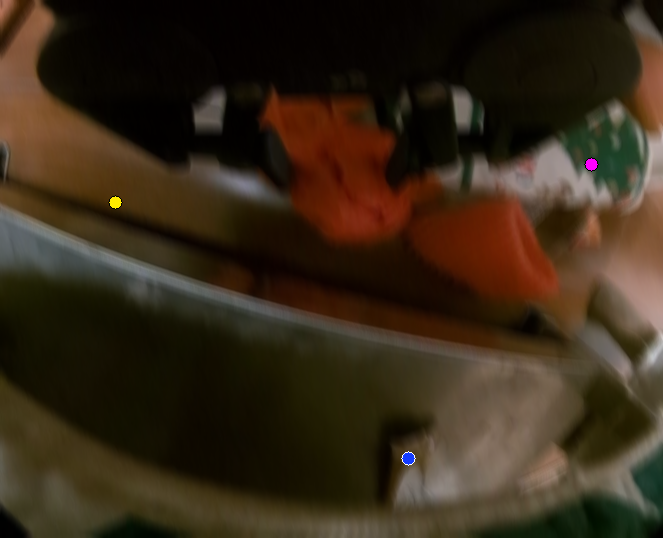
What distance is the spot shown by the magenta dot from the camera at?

14.2 cm

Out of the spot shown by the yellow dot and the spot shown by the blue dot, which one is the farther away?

the spot shown by the yellow dot

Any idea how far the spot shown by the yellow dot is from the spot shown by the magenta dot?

33.3 cm

